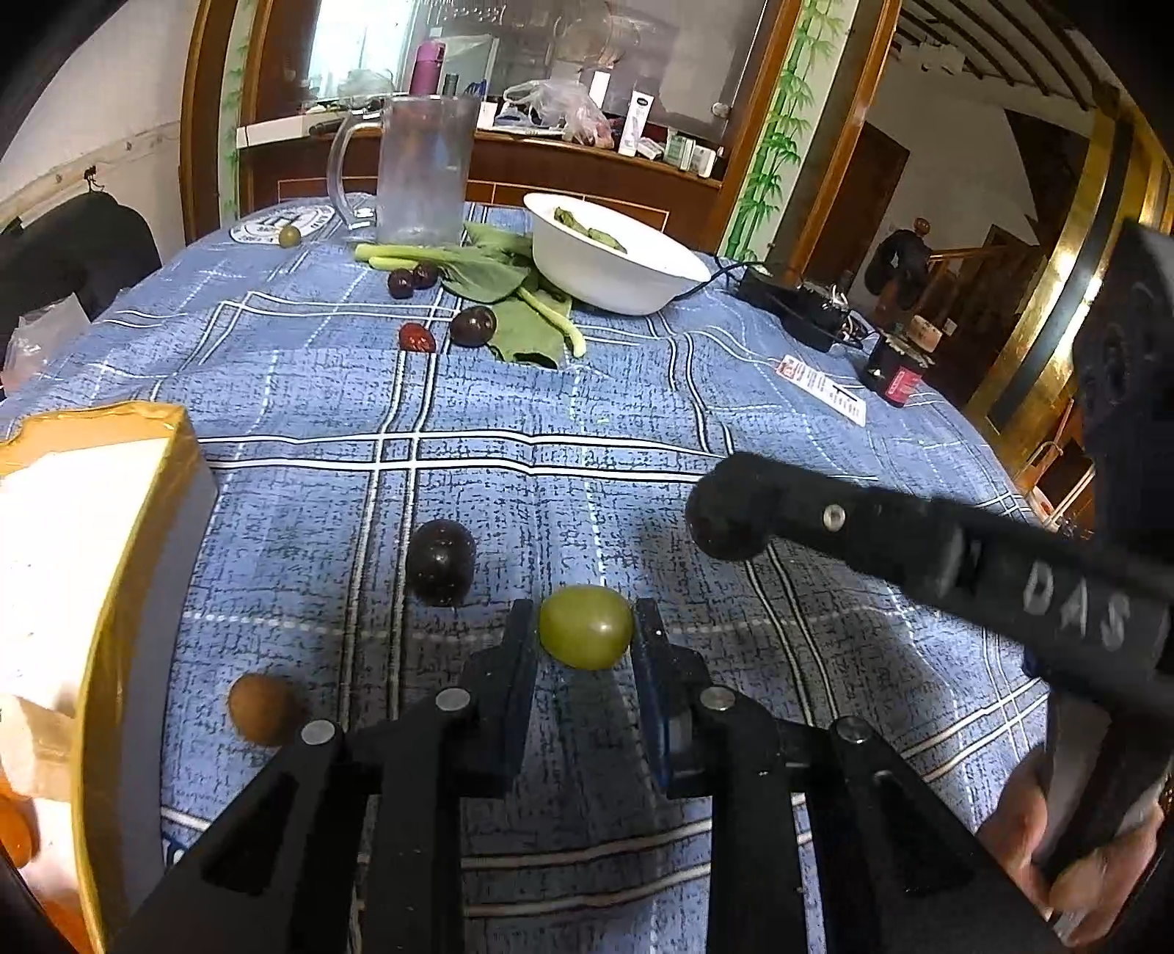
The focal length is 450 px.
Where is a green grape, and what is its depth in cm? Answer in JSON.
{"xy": [585, 626], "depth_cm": 11.3}
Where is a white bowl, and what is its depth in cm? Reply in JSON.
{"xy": [613, 261], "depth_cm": 25.9}
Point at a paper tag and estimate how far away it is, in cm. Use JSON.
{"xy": [822, 379], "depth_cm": 34.5}
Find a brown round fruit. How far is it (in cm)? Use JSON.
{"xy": [261, 709], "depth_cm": 8.5}
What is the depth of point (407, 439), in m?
0.182
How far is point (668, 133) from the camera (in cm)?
83.4
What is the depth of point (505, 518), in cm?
16.8
